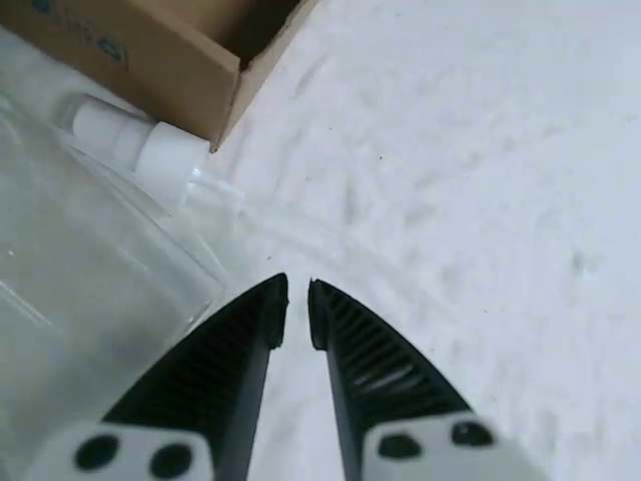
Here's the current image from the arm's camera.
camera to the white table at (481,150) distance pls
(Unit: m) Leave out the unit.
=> 0.212
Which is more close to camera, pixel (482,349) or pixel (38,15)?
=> pixel (38,15)
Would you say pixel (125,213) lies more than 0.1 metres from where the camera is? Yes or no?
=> Yes.
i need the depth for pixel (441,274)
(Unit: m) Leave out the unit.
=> 0.188
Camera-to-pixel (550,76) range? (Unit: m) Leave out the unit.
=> 0.240
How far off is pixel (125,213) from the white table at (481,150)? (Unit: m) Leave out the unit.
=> 0.156
